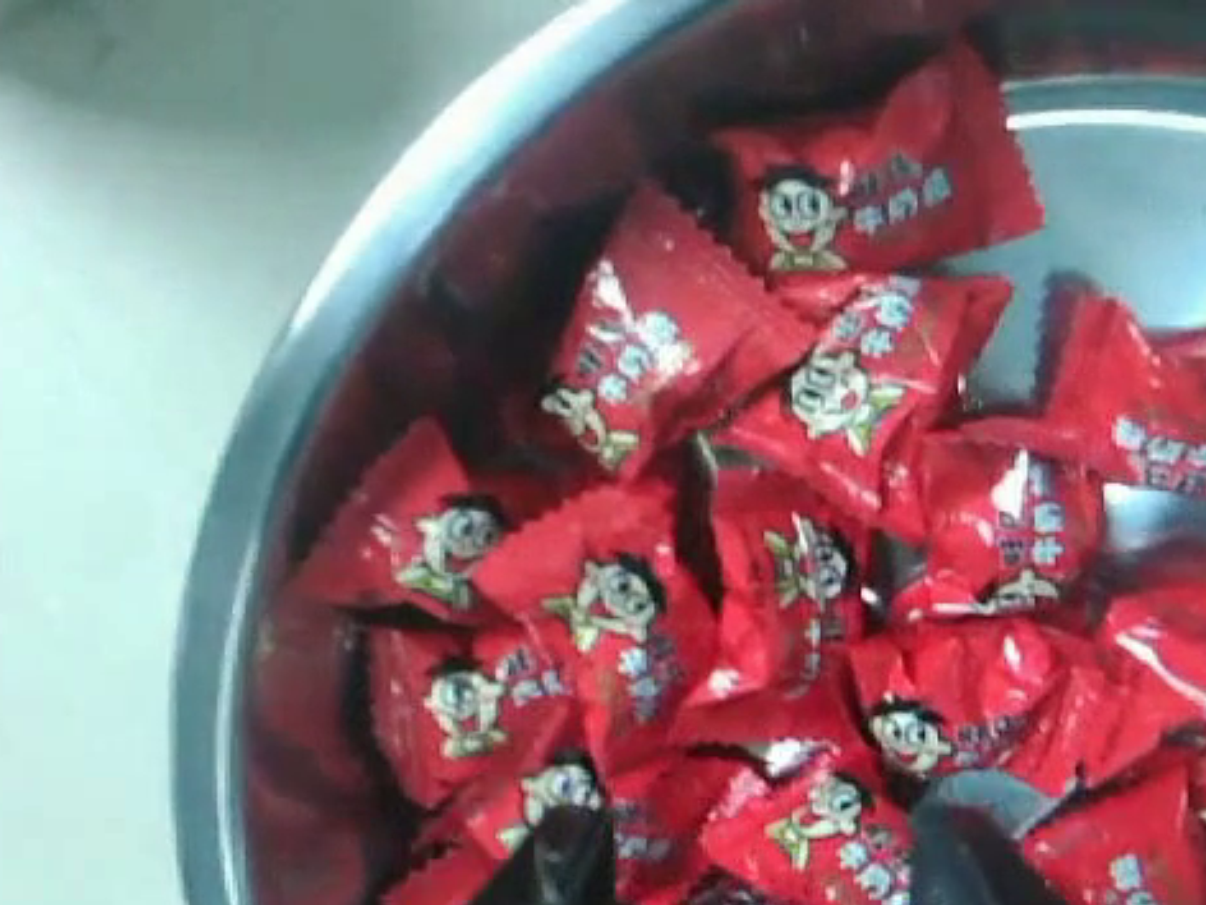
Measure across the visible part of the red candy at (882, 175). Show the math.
Real size ≈ 3.6 cm
Opposite edges: (735, 226), (1008, 133)
Size in pixels = √((1008 − 735)² + (226 − 133)²) = 288 px
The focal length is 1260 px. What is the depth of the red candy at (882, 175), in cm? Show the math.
Distance = focal length × real size / size in pixels = 1260 × 3.6 / 288 = 15.8 cm
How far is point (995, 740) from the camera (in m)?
0.17
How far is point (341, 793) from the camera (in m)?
0.18
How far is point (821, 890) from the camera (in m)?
0.18
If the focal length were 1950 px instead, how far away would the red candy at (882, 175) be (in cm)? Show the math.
Distance = focal length × real size / size in pixels = 1950 × 3.6 / 288 = 24.4 cm
